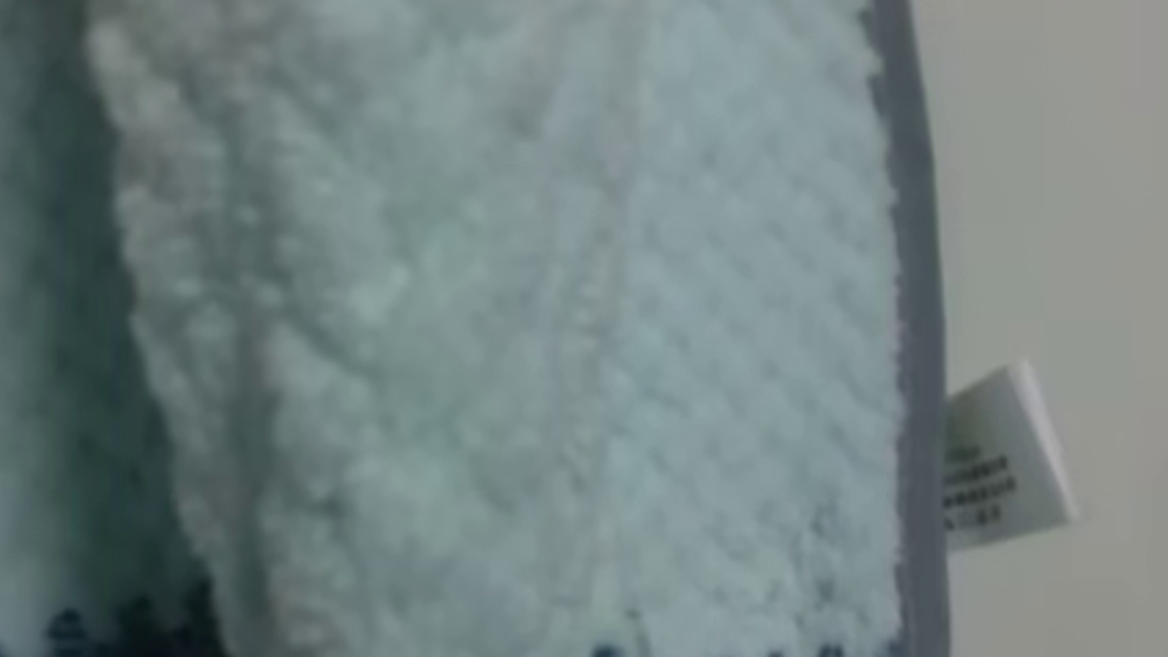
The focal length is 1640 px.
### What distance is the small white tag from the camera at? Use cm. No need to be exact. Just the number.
20

